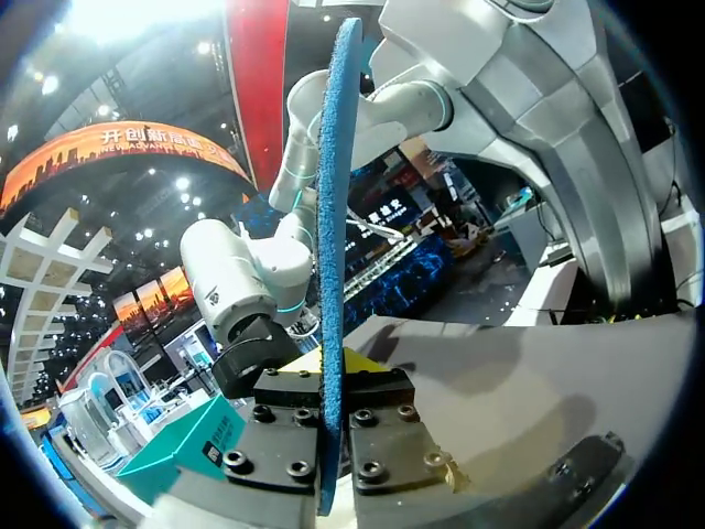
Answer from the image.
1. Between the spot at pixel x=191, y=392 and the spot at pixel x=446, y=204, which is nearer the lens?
spot at pixel x=446, y=204
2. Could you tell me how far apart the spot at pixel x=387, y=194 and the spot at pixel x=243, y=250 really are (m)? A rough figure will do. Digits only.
2.6
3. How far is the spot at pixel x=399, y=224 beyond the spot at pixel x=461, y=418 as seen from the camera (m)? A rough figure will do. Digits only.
2.4
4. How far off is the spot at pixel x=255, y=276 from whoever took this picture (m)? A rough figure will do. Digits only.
0.3
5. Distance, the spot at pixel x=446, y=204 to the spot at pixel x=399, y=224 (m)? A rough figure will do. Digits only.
1.3
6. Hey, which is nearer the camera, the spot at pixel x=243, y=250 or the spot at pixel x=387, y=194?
spot at pixel x=243, y=250
